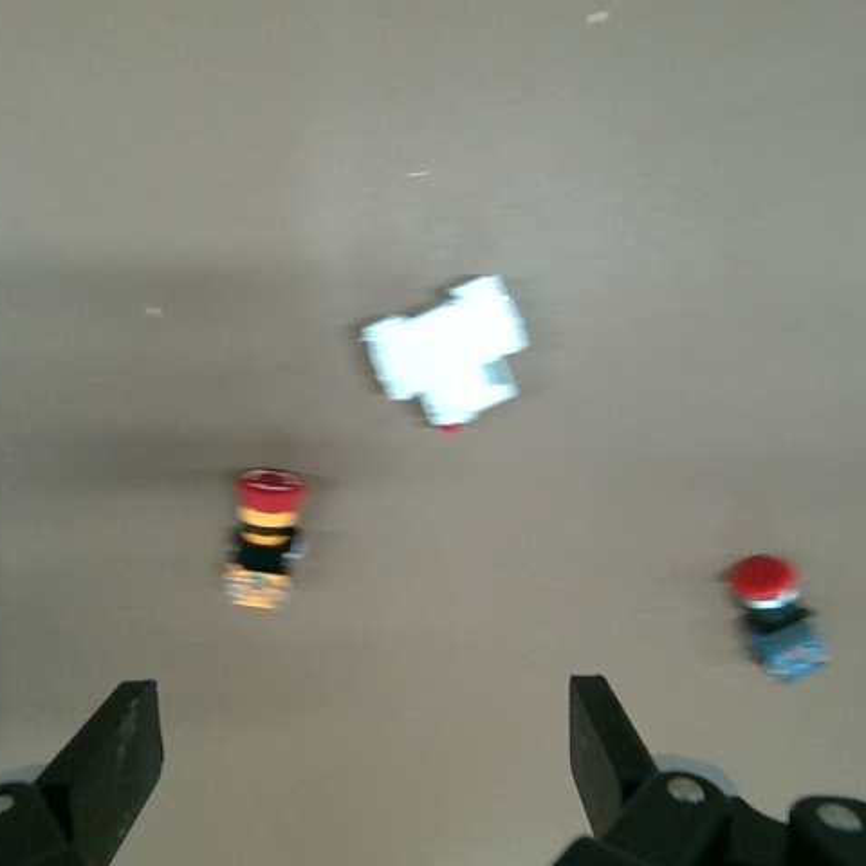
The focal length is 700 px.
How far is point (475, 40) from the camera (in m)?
0.374
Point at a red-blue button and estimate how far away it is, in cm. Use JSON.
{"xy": [774, 616], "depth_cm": 44.3}
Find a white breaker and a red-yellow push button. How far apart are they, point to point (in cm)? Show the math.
White breaker: at (448, 352), depth ≈ 37.7 cm
Red-yellow push button: at (264, 540), depth ≈ 40.2 cm
Offset across the image ≈ 14.8 cm
Depth offset = 40.2 − 37.7 = 2.5 cm
Total distance = √(offset across the image² + depth offset²) = √(14.8² + 2.5²) = 15.0 cm
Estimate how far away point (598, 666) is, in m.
0.471
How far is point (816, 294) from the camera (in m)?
0.422
